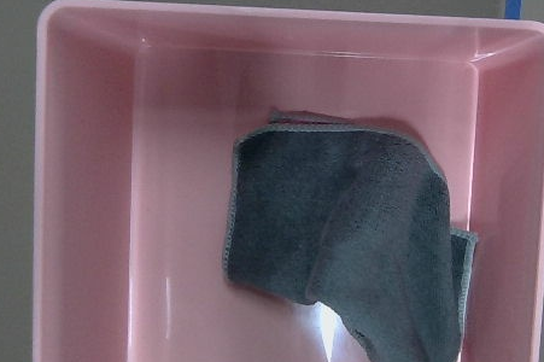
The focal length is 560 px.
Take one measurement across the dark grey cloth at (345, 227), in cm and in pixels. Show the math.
Physical size ~ 19.0 cm
Edges: (236, 144), (462, 317)
Apparent size = sqrt((462 - 236)**2 + (317 - 144)**2) = 285 px
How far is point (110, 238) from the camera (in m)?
0.340
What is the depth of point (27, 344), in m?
0.376
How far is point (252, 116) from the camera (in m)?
0.366
